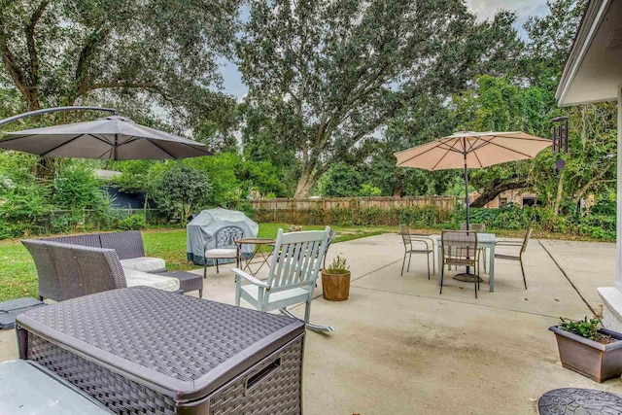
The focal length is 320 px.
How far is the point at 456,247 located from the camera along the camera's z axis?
4.11m

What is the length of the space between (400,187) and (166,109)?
1123 centimetres

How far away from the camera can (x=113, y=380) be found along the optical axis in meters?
1.05

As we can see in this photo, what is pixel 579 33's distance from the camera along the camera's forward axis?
6.95ft

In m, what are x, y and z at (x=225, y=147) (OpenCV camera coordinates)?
(-3.84, -2.72, 14.57)

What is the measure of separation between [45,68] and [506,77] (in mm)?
15634

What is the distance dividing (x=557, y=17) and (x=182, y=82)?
1395 cm

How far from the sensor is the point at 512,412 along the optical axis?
1.82m

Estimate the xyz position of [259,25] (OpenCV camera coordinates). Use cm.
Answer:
(-239, -850, 1510)

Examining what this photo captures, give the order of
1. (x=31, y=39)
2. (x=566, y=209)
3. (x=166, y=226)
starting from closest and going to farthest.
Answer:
(x=31, y=39), (x=566, y=209), (x=166, y=226)

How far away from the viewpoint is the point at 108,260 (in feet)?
8.10

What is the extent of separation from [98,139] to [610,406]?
5.41 meters

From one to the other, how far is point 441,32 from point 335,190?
885 cm

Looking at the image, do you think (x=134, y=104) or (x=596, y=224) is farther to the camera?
(x=134, y=104)

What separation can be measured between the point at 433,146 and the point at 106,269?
177 inches

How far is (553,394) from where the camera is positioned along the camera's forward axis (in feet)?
6.38

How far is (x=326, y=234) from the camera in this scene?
287 cm

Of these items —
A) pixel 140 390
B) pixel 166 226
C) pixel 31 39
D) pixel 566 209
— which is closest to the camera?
pixel 140 390

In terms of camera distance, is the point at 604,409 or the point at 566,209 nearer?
the point at 604,409

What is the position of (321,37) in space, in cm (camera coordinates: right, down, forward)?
(49, -819, 1555)

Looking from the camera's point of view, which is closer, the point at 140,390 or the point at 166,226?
the point at 140,390

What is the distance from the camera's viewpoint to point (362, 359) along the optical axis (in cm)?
244

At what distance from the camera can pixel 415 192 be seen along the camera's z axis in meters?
16.9
